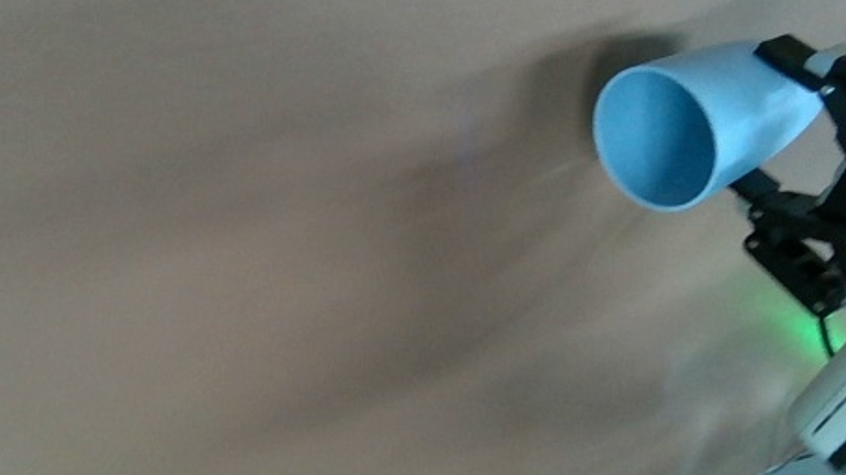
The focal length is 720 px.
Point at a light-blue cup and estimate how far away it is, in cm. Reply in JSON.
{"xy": [684, 123], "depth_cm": 40.9}
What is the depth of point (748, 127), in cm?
35.4
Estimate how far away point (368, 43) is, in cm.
33.4
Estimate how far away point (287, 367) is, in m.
0.429
